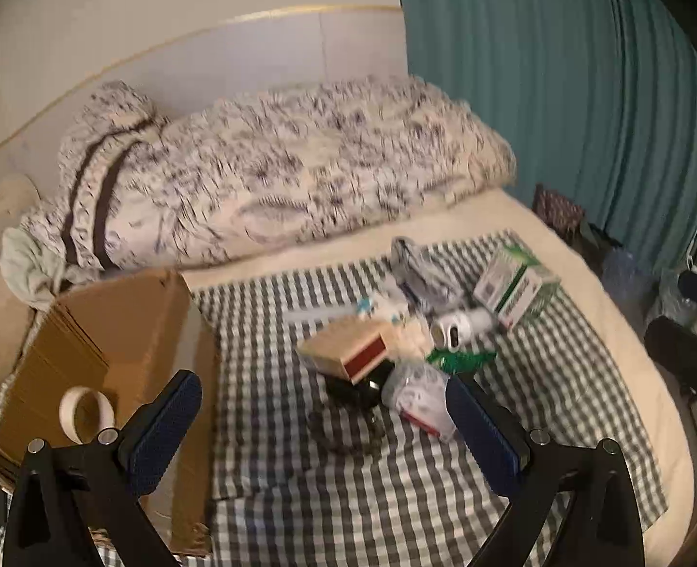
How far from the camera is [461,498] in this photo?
22.3cm

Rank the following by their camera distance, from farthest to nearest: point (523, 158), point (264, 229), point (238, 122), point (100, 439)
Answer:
point (523, 158), point (238, 122), point (264, 229), point (100, 439)

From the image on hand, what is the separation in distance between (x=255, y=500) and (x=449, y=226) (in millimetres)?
562

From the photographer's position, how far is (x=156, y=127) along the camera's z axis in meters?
0.695

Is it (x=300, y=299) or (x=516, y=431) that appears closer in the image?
(x=516, y=431)

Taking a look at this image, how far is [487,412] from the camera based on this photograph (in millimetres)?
83

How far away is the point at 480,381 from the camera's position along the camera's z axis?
1.066 ft

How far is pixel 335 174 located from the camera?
53.6 centimetres

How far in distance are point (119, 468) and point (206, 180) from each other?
53.5cm

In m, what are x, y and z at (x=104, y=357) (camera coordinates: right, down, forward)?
(-0.379, 0.116, 0.341)

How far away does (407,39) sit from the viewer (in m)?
0.922

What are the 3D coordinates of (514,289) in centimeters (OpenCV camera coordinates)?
(20.4, 0.7, 32.5)

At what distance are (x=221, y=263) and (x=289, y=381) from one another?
1.006ft

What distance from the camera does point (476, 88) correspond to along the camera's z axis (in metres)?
1.093

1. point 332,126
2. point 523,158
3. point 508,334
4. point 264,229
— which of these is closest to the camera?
point 508,334

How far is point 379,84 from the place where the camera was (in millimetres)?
696

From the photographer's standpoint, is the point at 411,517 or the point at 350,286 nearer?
the point at 411,517

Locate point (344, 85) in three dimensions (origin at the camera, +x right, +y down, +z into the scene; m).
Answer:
(0.001, -0.542, 0.691)

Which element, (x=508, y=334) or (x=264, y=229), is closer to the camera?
(x=508, y=334)

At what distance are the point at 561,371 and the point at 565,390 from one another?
0.030 meters

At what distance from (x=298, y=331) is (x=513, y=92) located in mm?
1554

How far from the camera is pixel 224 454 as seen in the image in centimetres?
26.9

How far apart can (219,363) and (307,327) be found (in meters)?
0.135
